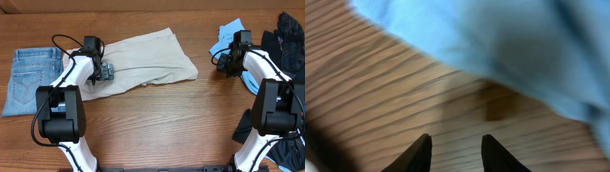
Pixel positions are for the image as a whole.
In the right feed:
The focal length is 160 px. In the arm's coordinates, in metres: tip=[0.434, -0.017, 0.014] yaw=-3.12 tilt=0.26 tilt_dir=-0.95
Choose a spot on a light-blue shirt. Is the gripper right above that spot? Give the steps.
Light-blue shirt: at (519, 52)
Going straight down, the gripper lands at: (460, 126)
Offset right in the image ~ 0.037 m
Offset up in the image ~ 0.054 m
Image right, in the arm's axes = (cos(yaw), sin(yaw)) = (cos(-3.12), sin(-3.12)) = (-1.000, -0.022)
Image up, in the arm's axes = (-sin(yaw), cos(yaw)) = (0.022, -1.000)
Move = offset right * image right + offset up * image up = 0.037 * (-1.000, -0.022) + 0.054 * (0.022, -1.000) = (-0.036, -0.055) m
New position = tip + move = (0.434, -0.017) + (-0.036, -0.055) = (0.398, -0.072) m
Length of the move = sqrt((-0.036)**2 + (-0.055)**2) = 0.066 m
Lined up (within 0.02 m)? 0.066 >= 0.02, so no
